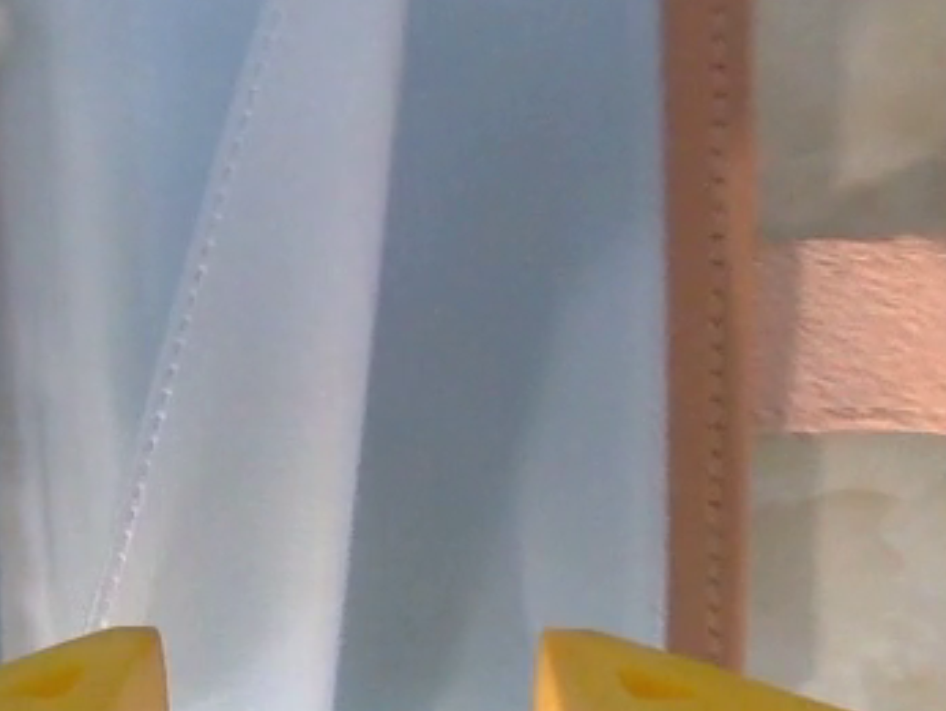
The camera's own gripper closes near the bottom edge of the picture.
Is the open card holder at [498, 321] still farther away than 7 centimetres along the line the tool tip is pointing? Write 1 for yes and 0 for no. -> 0
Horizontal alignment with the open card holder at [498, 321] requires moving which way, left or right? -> Right.
